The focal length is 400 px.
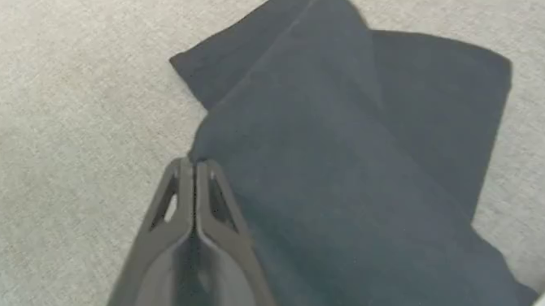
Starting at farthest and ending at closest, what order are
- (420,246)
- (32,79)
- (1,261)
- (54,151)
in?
(32,79)
(54,151)
(1,261)
(420,246)

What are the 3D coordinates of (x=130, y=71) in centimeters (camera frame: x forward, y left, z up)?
(25.6, 9.4, 5.5)

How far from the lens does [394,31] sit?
24.4 centimetres

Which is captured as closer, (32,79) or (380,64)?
(380,64)

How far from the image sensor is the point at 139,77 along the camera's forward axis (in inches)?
9.95

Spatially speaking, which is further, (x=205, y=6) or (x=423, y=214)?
(x=205, y=6)

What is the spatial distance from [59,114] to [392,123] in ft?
0.65

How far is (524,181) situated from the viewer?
0.682 feet

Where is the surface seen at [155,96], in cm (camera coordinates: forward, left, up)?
(24.3, 7.2, 3.5)

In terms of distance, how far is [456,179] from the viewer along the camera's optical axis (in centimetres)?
20.0

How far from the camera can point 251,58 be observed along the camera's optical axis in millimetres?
250

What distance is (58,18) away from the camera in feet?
0.97

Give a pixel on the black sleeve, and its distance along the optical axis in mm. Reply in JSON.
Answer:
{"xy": [348, 166], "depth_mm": 175}

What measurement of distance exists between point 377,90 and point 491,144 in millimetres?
55

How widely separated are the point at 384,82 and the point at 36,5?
0.954 ft

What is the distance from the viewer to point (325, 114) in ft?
0.59

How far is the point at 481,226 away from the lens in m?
0.20

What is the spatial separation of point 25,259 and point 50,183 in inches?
1.78
